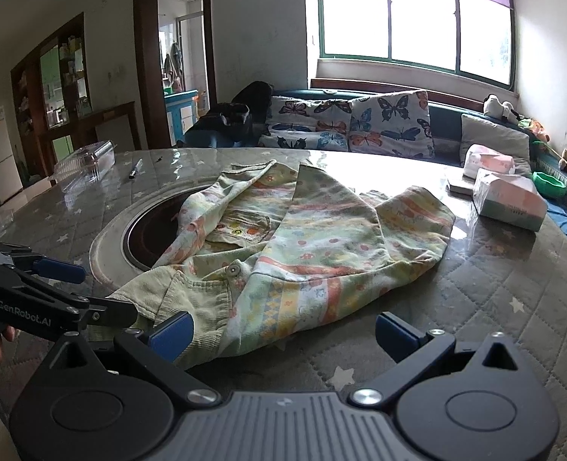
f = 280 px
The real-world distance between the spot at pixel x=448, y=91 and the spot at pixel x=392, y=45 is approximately 0.69 meters.
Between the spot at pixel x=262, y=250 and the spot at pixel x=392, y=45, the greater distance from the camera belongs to the spot at pixel x=392, y=45.
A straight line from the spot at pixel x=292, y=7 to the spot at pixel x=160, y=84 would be 1.50 meters long.
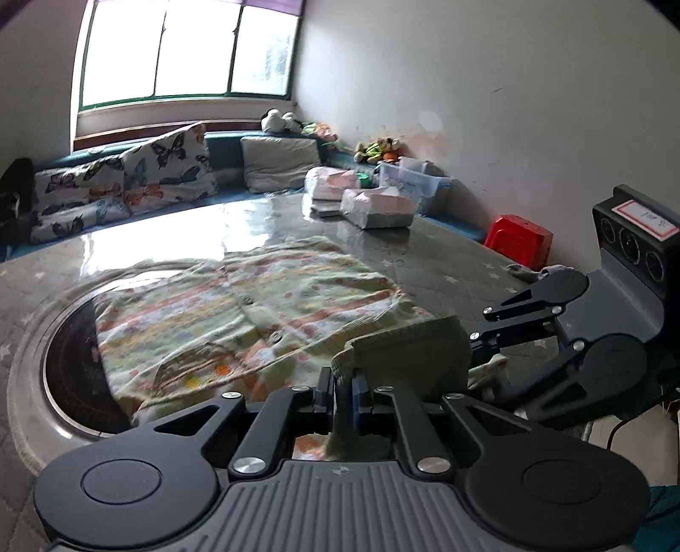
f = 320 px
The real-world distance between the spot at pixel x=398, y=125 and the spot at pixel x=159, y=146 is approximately 1.59 meters.
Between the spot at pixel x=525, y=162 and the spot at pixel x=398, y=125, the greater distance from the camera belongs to the spot at pixel x=398, y=125.
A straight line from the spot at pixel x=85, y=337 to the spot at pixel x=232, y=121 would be 2.48 meters long.
